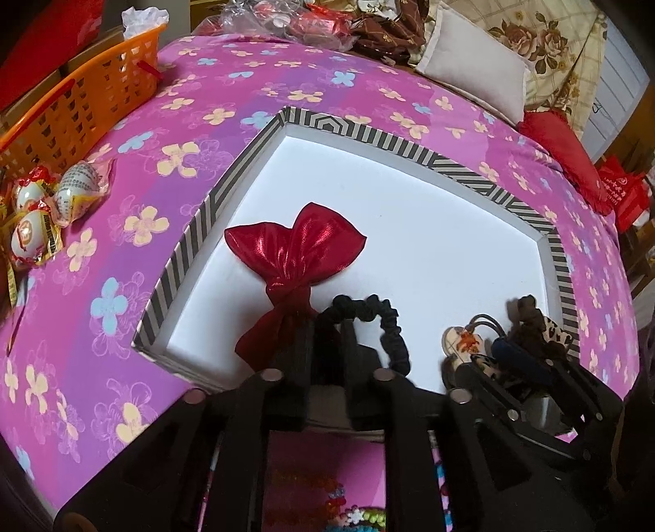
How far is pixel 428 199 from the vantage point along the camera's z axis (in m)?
0.218

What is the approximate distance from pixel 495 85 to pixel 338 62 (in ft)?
1.830

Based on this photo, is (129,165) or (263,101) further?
(263,101)

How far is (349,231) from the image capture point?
6.13 inches

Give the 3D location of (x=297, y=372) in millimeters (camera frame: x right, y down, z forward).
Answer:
(-9, 35, 78)

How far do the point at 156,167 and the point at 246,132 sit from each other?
3.93 inches

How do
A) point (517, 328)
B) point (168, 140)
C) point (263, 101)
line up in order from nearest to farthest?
point (517, 328) < point (168, 140) < point (263, 101)

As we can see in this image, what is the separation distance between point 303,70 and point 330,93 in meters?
0.106

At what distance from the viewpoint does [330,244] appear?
15.1 centimetres

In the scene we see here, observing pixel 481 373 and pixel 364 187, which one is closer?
pixel 481 373

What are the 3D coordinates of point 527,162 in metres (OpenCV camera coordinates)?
(0.403, -0.208, 0.344)

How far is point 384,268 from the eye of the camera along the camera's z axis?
0.583 feet

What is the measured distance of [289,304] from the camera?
135mm

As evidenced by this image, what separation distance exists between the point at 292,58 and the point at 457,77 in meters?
0.523

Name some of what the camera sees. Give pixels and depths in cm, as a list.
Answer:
- shiny red bow (299, 254): 14.7 cm
- striped-rim tray (393, 143): 20.6 cm
- black scrunchie (385, 323): 15.4 cm

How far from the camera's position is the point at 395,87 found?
0.358 meters

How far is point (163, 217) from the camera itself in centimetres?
17.0

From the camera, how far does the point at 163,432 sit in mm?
47
